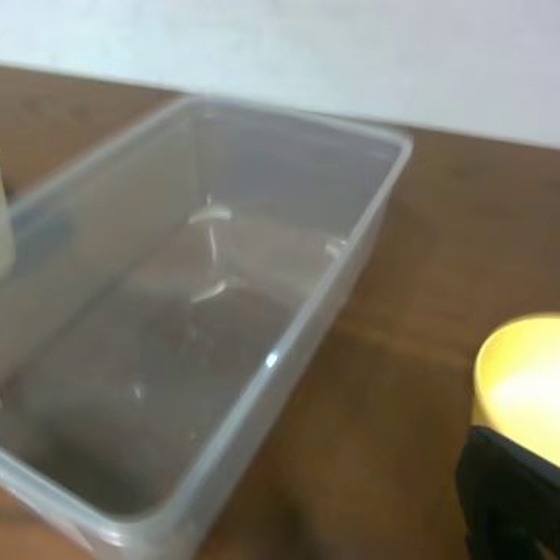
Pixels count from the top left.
If someone blew on the container at (x=115, y=360) from the side facing away from the middle of the photo, which way would it drift in the image, right or left?
Answer:
Right.
The container at (x=115, y=360) sits toward which compass direction, west or east, if this photo was taken with the camera level and looking south?
Answer:
East.
